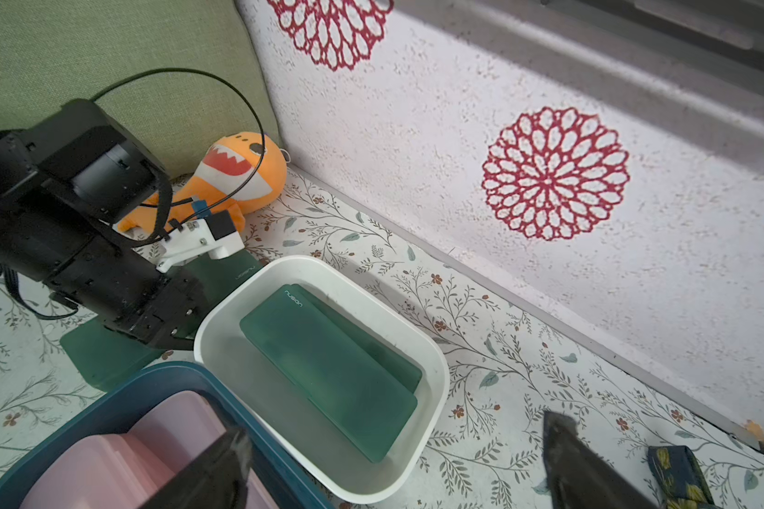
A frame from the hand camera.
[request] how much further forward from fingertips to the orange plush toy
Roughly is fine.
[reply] ~372 mm
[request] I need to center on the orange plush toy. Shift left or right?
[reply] left
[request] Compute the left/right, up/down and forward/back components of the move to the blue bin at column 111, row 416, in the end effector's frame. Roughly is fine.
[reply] left: 257 mm / down: 144 mm / forward: 126 mm
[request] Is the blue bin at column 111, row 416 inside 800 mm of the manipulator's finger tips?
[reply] yes
